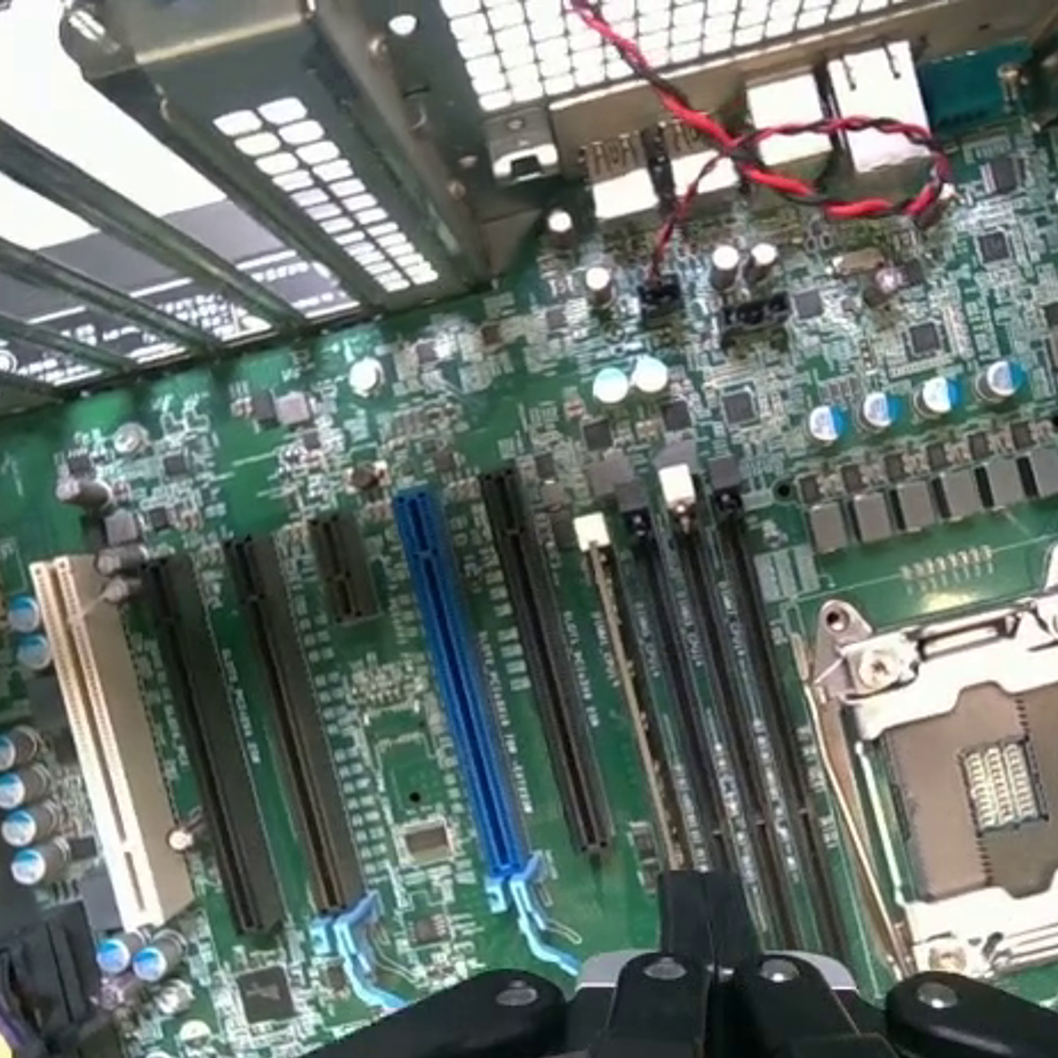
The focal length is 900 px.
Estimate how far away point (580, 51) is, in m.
0.162
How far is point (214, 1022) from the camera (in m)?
0.216
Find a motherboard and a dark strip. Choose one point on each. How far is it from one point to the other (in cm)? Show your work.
Motherboard: pixel (541, 594), depth ≈ 20.8 cm
Dark strip: pixel (303, 749), depth ≈ 20.8 cm
Offset across the image ≈ 6.6 cm
Depth offset = 20.8 - 20.8 = 0.0 cm
Straight-line distance = √(offset across the image² + depth offset²) = √(6.6² + 0.0²) = 6.6 cm
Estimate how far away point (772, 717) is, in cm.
20.9
